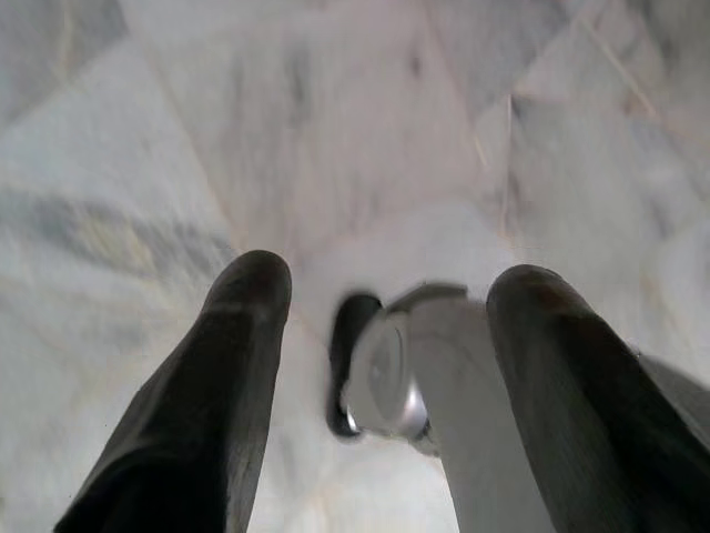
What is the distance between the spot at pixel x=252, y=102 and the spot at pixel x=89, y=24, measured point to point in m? approx 0.231 m
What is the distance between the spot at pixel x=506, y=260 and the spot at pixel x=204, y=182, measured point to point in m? approx 0.428 m
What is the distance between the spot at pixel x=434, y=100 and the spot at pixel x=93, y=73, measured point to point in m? approx 0.456 m
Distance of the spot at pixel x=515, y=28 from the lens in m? Depth: 0.650 m.
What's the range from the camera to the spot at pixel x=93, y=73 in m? Depth: 0.587 m.
